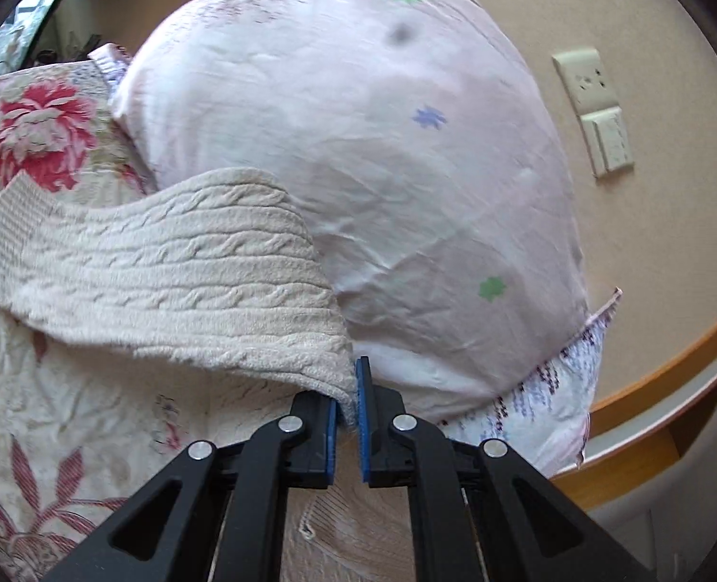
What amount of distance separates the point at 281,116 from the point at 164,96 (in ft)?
0.32

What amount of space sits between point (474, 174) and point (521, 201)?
0.05 m

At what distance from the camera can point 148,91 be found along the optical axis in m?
0.14

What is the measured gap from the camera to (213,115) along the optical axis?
0.479 ft

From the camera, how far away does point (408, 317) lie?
0.23 m

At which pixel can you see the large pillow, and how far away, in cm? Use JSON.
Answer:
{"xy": [373, 174], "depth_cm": 17.0}

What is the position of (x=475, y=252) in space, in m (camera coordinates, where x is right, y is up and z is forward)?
(0.084, 0.028, 0.198)

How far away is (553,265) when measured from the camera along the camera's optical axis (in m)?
0.22

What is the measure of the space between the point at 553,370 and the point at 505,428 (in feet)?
0.36

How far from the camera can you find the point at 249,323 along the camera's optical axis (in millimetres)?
92

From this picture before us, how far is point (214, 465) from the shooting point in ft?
0.19

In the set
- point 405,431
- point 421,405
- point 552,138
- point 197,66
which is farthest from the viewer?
point 421,405

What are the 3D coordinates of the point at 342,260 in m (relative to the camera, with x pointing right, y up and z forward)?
(-0.011, 0.021, 0.200)

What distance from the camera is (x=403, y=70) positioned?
0.491 ft

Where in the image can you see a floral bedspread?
(39,127)

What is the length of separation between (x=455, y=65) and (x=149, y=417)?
1.013 ft

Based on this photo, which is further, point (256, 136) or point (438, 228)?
point (438, 228)

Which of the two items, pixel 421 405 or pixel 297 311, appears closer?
pixel 297 311

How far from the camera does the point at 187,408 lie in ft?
0.52
